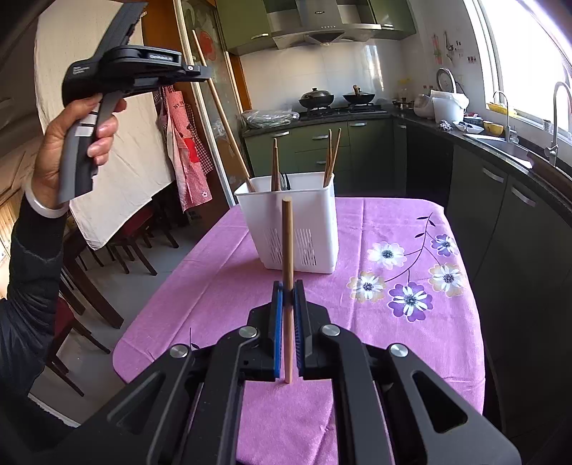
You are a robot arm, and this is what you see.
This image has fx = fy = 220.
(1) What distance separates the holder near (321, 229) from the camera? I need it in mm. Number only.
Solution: 308
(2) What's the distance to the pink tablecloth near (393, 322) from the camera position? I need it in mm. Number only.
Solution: 259
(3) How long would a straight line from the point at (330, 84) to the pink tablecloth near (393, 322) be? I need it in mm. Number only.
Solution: 2273
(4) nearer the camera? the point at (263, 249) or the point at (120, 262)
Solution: point at (263, 249)
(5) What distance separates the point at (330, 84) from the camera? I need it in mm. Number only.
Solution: 1799
